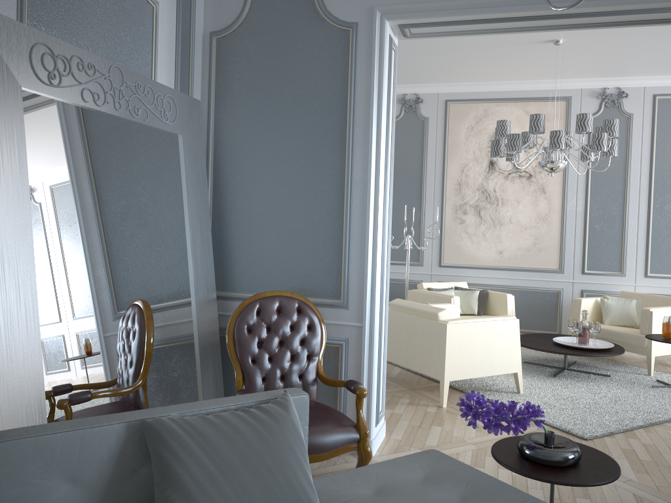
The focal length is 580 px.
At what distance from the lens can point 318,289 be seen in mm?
2994

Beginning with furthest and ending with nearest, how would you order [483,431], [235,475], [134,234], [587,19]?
1. [483,431]
2. [587,19]
3. [134,234]
4. [235,475]

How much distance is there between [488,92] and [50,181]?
17.0ft

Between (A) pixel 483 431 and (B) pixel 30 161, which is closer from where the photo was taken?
(B) pixel 30 161

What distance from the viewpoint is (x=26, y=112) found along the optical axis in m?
1.92

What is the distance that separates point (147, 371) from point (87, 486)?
1.12 m

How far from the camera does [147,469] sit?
1428 millimetres

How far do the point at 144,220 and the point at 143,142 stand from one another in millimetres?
347

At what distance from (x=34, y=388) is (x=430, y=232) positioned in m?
4.56

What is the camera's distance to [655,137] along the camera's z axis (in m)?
5.82

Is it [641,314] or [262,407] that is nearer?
[262,407]

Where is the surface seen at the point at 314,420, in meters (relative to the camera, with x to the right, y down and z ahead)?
(-0.09, 0.77, 2.49)

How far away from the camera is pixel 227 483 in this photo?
1346 millimetres

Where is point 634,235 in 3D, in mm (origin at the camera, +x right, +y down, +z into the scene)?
(3032, -60, 5890)

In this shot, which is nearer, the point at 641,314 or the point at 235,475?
the point at 235,475

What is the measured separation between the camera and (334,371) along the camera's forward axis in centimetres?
298

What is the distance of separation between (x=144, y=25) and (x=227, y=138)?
706mm

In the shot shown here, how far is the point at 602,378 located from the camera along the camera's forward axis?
183 inches

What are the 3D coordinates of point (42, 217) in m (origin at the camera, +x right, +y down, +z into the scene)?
(-0.98, -0.08, 1.95)

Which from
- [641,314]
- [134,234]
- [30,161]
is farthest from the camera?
[641,314]

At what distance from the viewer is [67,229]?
81.2 inches

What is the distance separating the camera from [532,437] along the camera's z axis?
2.02m

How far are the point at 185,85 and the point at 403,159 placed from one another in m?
3.85
